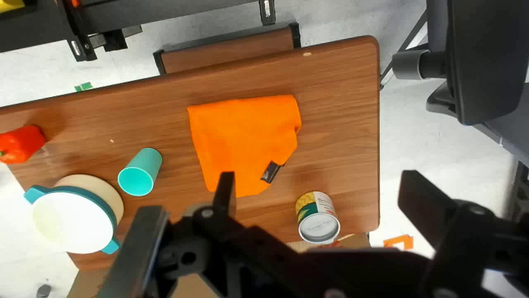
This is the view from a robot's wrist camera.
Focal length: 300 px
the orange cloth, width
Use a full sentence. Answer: Side to side, the width of the orange cloth is about 15.7 cm.
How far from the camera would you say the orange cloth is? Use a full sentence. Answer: The estimated depth of the orange cloth from the camera is 46.1 cm.
